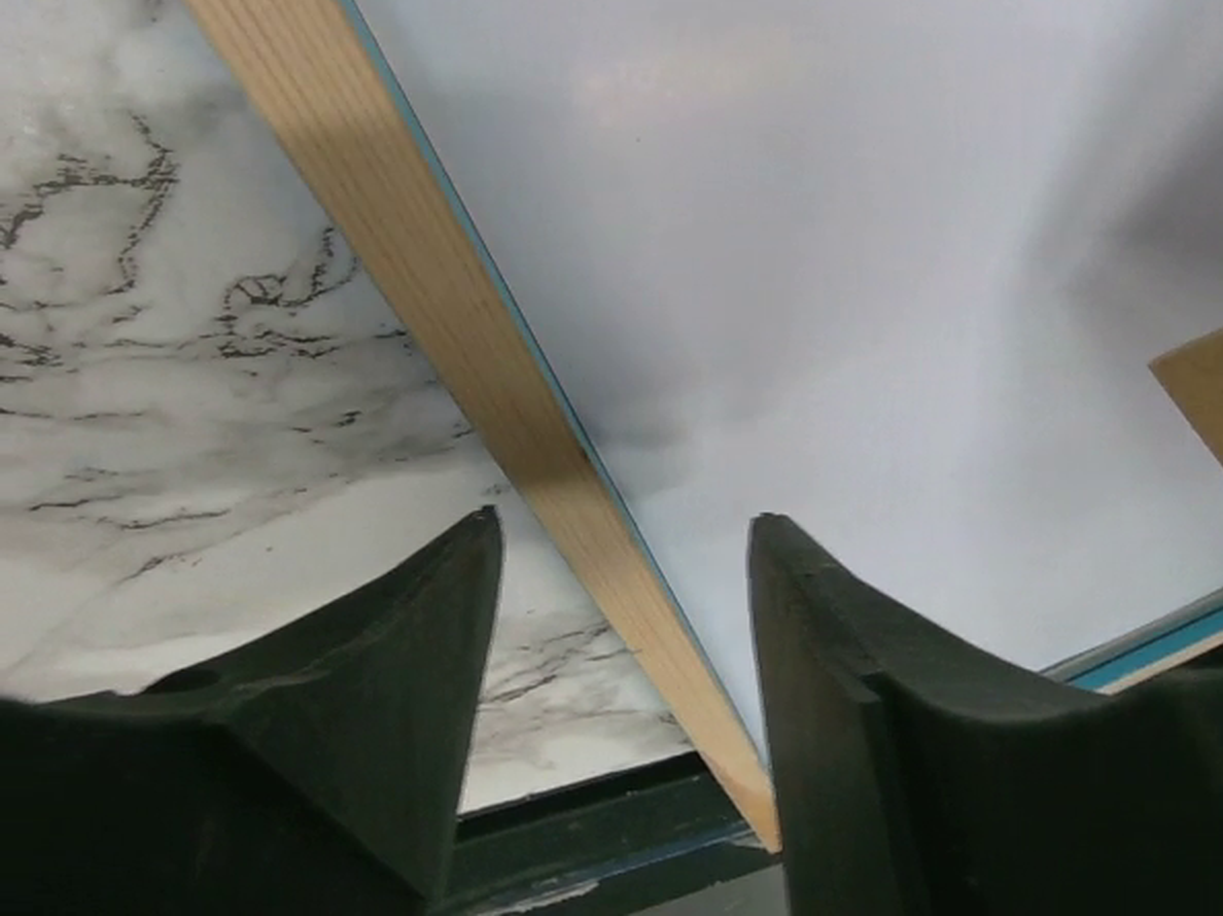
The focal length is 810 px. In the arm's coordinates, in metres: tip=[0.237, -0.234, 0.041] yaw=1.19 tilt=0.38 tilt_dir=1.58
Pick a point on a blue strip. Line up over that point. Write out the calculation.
Blue strip: at (1215, 622)
Where the gripper would land: (611, 491)
Gap right in the picture ~ 0.271 m
Gap up in the picture ~ -0.185 m
Picture right, in the arm's axes = (cos(yaw), sin(yaw)) = (cos(1.19), sin(1.19)) = (0.372, 0.928)
Picture up, in the arm's axes = (-sin(yaw), cos(yaw)) = (-0.928, 0.372)
Move = gap right * picture right + gap up * picture up = 0.271 * (0.372, 0.928) + (-0.185) * (-0.928, 0.372) = (0.272, 0.183) m
Target = tip + move = (0.237, -0.234) + (0.272, 0.183) = (0.509, -0.051) m
Length of the move = sqrt(0.272**2 + 0.183**2) = 0.328 m
Lined up before moving (within 0.02 m)? 0.328 >= 0.02, so no
